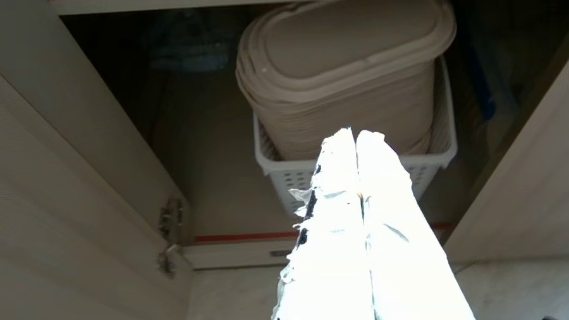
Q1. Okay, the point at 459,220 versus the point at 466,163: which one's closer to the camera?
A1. point at 459,220

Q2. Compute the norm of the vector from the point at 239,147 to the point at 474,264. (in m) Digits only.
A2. 0.485

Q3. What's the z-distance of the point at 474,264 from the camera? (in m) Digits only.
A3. 0.704

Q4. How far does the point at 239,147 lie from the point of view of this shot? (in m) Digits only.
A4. 0.798

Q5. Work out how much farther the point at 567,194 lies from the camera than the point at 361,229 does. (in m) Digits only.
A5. 0.364

